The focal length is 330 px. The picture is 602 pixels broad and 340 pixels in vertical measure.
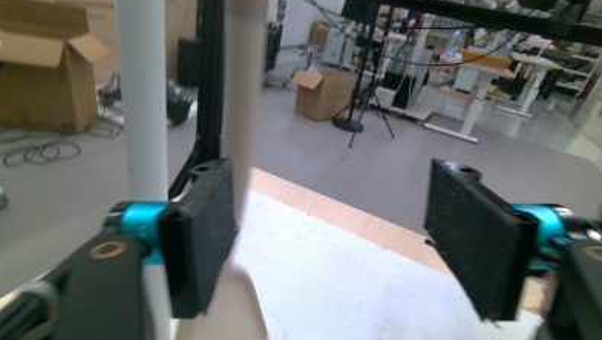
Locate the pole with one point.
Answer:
(141, 91)

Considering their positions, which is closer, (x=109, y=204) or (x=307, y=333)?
(x=307, y=333)

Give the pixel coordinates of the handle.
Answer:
[245, 98]

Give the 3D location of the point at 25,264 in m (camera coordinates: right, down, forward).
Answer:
(-0.922, 0.315, 1.100)

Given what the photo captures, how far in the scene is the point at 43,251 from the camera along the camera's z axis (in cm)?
115.9

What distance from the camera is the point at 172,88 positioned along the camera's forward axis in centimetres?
236.0

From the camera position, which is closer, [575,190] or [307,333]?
[307,333]

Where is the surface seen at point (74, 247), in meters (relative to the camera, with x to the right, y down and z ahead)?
(-0.827, 0.282, 1.201)

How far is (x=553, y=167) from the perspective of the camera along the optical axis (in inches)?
115.26

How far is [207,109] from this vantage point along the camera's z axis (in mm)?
1288

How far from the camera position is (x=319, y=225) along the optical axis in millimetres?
518

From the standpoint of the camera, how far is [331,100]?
2851 millimetres

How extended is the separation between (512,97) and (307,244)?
18.340ft

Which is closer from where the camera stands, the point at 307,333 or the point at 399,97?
the point at 307,333

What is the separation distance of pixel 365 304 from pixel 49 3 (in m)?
2.314

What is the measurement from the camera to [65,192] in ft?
4.779

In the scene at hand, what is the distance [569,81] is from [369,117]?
381.8cm

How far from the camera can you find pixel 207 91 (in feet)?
4.113

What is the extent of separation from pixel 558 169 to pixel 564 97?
2873 millimetres
